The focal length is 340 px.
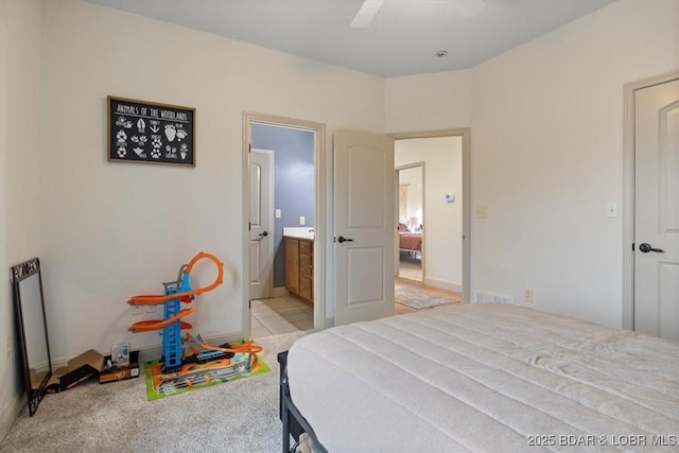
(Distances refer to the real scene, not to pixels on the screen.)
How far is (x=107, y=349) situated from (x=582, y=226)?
3791mm

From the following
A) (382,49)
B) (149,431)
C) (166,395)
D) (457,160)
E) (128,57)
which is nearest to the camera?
(149,431)

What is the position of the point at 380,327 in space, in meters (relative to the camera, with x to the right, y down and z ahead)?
(0.18, 0.44, 1.50)

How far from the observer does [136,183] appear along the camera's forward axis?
2631 mm

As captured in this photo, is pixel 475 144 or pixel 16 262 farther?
pixel 475 144

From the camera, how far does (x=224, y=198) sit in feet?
9.77

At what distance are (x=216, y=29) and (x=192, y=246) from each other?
182cm

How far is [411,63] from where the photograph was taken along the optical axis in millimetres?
3479

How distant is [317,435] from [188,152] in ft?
7.91

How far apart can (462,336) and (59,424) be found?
2.13 metres

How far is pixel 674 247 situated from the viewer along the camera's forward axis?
2.25m

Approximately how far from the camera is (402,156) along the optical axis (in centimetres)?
646

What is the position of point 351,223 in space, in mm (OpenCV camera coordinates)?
(126, -33, 3543)

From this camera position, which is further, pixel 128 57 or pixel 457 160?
pixel 457 160

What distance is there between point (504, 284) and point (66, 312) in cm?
367

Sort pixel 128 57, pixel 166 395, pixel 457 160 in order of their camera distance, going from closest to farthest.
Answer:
pixel 166 395 → pixel 128 57 → pixel 457 160

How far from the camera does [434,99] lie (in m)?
3.72

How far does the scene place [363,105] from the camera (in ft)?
12.3

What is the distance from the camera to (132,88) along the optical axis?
2.61m

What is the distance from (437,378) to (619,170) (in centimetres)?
250

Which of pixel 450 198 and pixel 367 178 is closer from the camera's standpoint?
pixel 367 178

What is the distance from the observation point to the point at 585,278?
2.74m

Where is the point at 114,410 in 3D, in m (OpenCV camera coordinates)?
(-1.30, 1.06, 1.97)
